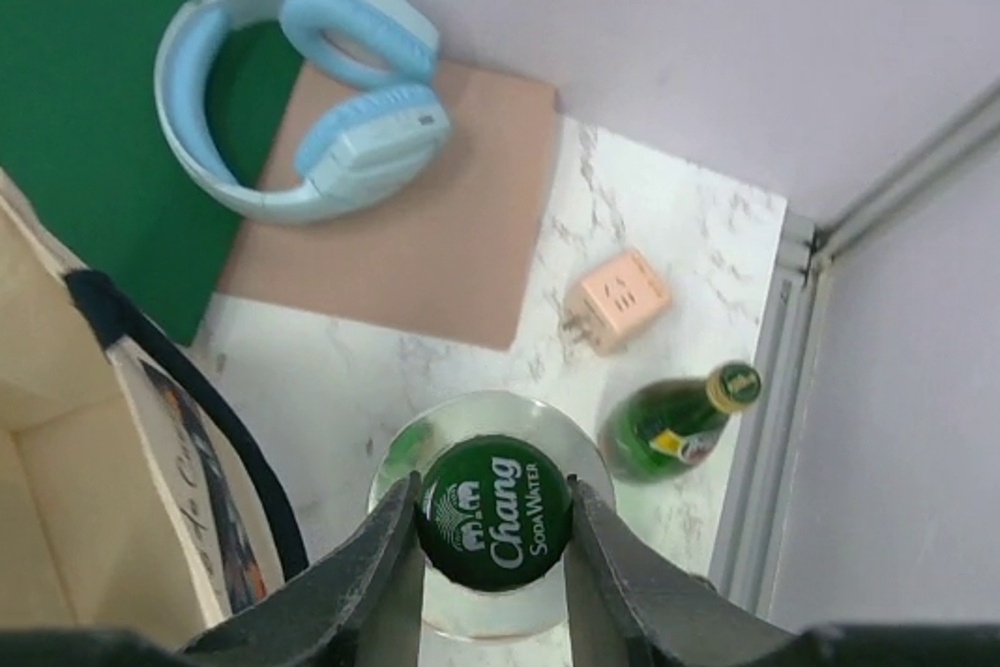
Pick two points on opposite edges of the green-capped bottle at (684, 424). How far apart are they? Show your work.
True size ≈ 5.8 cm
Edges: (666, 381), (701, 462)
Size in pixels = √((701 − 666)² + (462 − 381)²) = 88 px
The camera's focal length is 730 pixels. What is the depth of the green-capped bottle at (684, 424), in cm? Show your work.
Depth = focal length × true size / size in pixels = 730 × 5.8 / 88 = 48.1 cm
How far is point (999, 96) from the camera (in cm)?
49.5
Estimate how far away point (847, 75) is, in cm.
52.7
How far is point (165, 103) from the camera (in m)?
0.52
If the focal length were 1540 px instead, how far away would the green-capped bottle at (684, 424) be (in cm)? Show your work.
Depth = focal length × true size / size in pixels = 1540 × 5.8 / 88 = 101.5 cm
